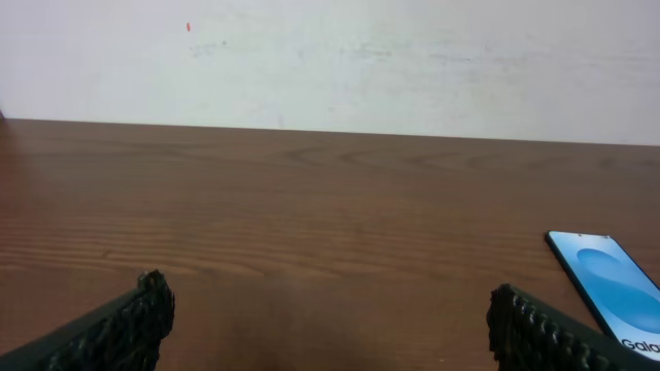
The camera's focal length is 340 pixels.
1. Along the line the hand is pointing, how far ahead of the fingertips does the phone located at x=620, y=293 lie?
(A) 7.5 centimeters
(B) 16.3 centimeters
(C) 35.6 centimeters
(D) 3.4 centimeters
B
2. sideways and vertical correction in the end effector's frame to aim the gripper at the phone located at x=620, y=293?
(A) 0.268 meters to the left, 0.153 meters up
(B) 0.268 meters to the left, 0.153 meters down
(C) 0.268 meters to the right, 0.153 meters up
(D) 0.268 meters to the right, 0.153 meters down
D
